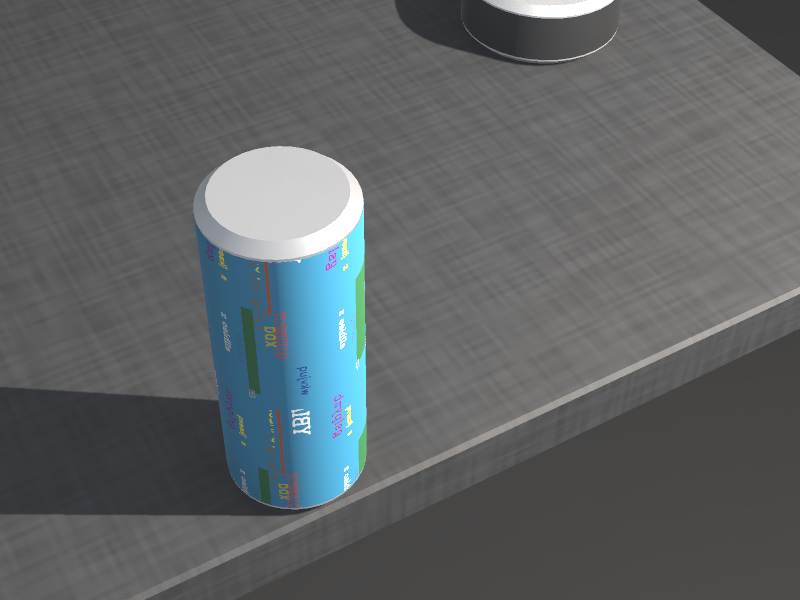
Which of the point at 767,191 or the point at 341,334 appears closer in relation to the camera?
the point at 341,334

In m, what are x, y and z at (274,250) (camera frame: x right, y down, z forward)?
(-0.037, -0.015, 0.392)

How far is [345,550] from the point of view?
1558 mm

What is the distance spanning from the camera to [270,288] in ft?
1.315

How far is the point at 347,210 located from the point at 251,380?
7.0 centimetres

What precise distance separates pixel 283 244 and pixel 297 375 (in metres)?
0.056

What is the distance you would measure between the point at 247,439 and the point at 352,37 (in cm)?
30.9

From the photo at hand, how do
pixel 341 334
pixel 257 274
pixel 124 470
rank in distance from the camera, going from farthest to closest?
pixel 124 470 → pixel 341 334 → pixel 257 274

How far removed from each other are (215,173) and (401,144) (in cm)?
23.5

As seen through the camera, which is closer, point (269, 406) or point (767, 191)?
point (269, 406)

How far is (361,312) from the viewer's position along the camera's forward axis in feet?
1.430

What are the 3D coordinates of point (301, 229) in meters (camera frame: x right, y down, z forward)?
(-0.030, -0.021, 0.396)

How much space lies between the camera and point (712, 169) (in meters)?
0.628

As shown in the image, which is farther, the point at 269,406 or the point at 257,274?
the point at 269,406

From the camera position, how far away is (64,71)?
67.8cm

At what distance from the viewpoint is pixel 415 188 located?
0.616 m

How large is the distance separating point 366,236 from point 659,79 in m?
0.192

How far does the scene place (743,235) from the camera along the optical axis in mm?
595

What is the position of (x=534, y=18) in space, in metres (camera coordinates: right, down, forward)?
(0.068, -0.142, 0.664)

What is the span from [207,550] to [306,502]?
1.55 inches

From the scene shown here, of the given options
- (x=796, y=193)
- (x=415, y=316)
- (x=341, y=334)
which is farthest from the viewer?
(x=796, y=193)

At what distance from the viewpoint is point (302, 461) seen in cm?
46.2

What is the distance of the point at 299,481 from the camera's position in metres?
0.470
